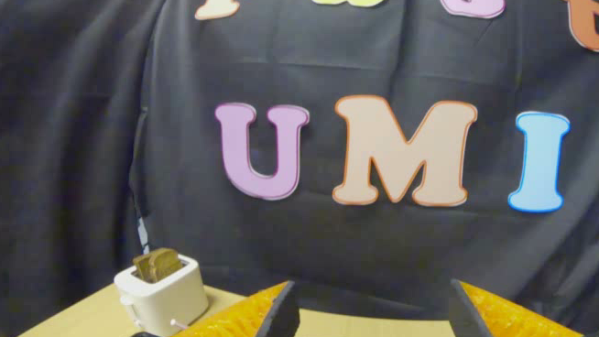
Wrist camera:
Work out how far point (461, 175) is from the camera's viewpoint. [centimeters] Return JSON.
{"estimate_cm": 64.1}
How much farther off is point (157, 238) than point (504, 140), in centimeters? Return JSON.
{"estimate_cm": 52.1}
Depth-wise, which is further back, point (294, 267) or point (482, 259)? Return JSON.
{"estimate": "point (294, 267)"}
